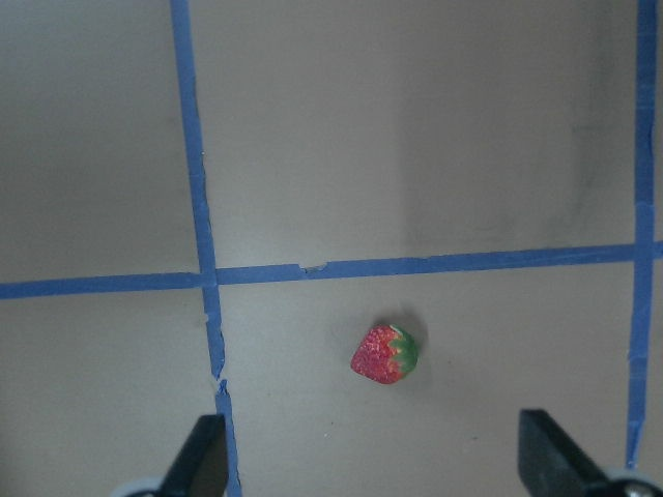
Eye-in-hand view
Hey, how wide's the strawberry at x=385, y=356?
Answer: I'd put it at 3.1 cm.
